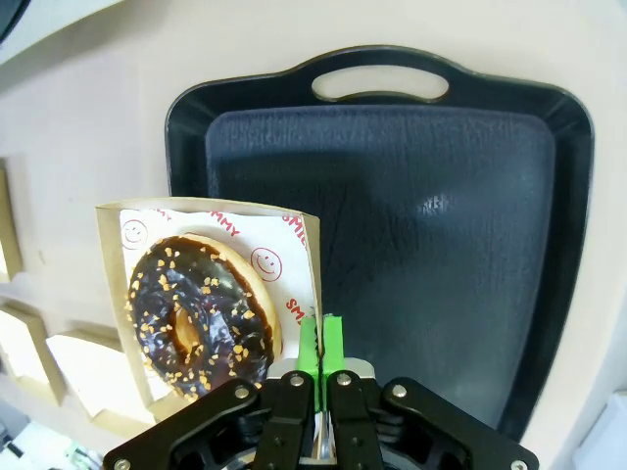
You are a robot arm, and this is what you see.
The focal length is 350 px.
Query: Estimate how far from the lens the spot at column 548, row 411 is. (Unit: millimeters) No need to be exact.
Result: 264
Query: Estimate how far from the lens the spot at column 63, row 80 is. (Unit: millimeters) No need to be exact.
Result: 254
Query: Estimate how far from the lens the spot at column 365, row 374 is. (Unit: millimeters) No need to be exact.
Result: 110
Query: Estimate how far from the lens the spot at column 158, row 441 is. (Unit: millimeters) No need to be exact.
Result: 73
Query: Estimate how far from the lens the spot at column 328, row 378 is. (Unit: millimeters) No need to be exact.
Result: 104
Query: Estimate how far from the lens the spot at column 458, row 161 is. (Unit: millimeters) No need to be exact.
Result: 216
